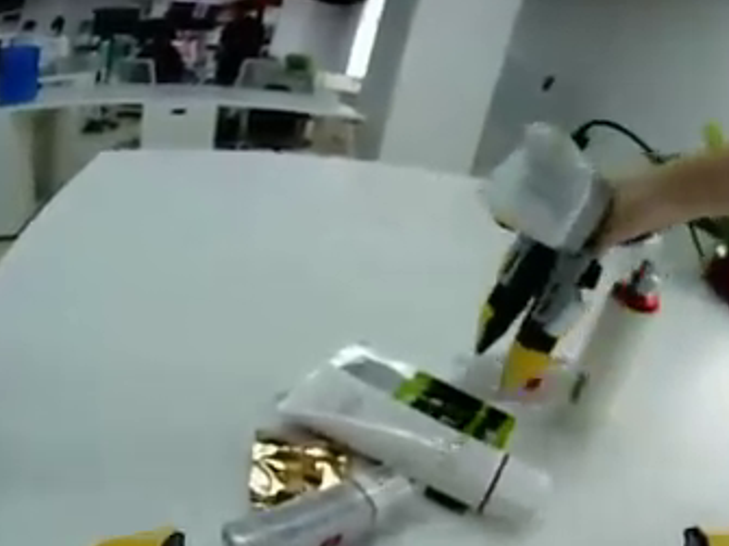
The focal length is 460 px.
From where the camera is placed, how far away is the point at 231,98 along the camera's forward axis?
2.354m

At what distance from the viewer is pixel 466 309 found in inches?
20.59

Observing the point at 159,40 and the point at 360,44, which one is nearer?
the point at 159,40

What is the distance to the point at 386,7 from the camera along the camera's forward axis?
2778mm

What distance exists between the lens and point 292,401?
31.0 cm

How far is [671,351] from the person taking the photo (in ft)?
1.748

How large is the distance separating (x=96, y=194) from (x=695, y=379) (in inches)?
37.48

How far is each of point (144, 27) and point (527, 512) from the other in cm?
544.1

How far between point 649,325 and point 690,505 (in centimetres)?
16.2

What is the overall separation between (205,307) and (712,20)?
2997mm

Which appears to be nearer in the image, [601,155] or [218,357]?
[218,357]

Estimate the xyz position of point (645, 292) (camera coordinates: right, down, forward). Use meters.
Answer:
(0.220, 0.010, 0.316)

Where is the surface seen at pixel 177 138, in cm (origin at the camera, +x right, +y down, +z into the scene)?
(-95.8, -70.5, 215.1)

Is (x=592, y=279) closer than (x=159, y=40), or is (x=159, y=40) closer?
(x=592, y=279)

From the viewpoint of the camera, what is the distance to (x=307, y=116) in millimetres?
3227

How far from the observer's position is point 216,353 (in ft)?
1.216

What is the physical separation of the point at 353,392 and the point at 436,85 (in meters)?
2.783

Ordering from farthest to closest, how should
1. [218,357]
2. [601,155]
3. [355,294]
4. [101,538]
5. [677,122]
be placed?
[601,155] → [677,122] → [355,294] → [218,357] → [101,538]

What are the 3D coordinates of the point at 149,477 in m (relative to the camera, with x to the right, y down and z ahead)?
(-0.139, 0.120, 0.245)

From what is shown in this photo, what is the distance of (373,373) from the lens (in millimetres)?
380

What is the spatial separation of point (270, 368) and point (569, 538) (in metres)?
0.262

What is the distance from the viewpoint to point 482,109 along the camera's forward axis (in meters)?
2.948

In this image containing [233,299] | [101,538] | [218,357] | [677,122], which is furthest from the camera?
[677,122]
